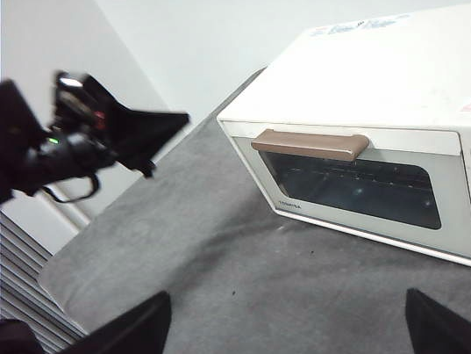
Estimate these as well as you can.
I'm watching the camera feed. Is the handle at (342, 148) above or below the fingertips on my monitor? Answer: above
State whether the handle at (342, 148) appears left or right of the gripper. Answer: right
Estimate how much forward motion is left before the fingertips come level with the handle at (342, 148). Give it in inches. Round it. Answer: 10 inches
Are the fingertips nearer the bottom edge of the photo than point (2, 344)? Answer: no
